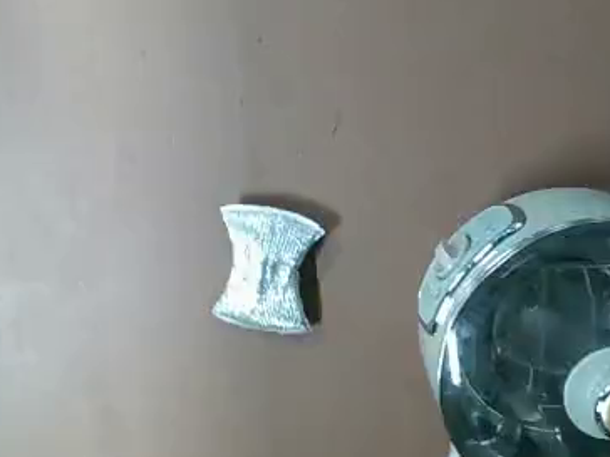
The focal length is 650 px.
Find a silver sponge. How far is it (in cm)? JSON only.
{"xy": [265, 268], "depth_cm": 58.5}
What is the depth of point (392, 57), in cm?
55.7
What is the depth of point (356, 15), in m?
0.551
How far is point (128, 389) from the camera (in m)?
0.637
